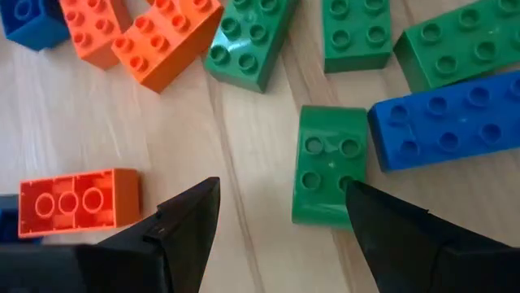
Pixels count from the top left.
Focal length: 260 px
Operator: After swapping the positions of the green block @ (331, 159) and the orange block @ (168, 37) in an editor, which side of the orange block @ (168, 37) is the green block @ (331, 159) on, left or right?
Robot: left
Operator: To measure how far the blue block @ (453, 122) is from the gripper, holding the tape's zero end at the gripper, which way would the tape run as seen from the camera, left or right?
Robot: right
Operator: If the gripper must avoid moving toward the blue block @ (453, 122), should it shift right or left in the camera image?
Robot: left
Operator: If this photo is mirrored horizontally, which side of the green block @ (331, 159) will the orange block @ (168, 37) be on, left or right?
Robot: right
